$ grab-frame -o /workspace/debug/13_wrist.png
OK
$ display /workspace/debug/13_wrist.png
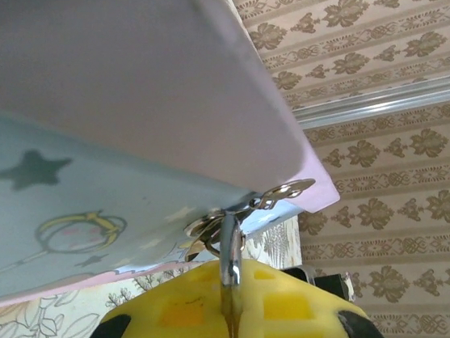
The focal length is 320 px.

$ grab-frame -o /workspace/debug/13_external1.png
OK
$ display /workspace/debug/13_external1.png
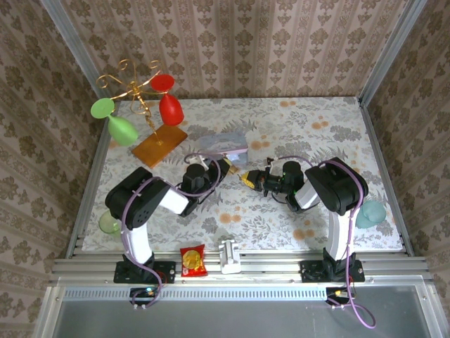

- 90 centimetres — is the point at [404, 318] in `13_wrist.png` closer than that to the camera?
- yes
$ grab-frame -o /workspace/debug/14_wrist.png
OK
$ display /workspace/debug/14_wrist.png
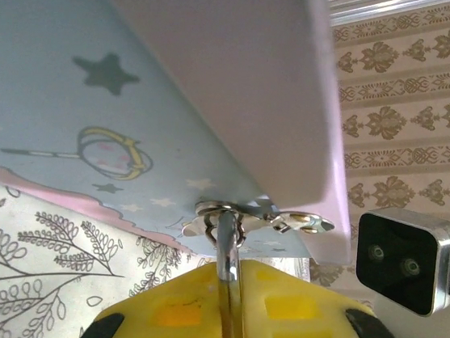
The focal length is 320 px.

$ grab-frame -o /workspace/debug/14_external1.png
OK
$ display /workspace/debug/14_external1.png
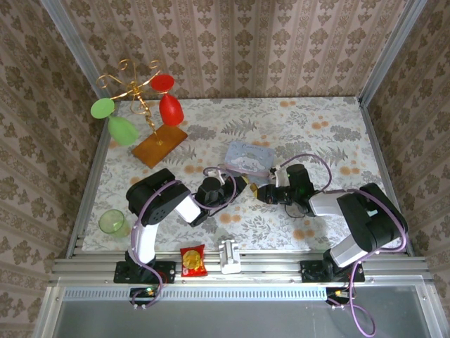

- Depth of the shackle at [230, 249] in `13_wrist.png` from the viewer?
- Its depth is about 7.7 centimetres.
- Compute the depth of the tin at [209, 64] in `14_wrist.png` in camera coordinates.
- It's about 4.5 centimetres away.
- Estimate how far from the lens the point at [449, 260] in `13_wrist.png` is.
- The point at [449, 260] in `13_wrist.png` sits about 59.5 centimetres away.
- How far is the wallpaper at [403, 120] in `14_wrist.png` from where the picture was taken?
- I'd estimate 60.7 centimetres.
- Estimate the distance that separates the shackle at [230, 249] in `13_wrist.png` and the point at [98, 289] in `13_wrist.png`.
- Somewhere around 10.4 centimetres.
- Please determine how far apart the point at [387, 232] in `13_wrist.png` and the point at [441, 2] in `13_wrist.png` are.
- It comes to 43.2 centimetres.
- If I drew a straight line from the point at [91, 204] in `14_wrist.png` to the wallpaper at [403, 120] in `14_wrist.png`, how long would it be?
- approx 65.3 centimetres
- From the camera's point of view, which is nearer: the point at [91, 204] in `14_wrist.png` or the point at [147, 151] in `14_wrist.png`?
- The point at [147, 151] in `14_wrist.png` sits closer.
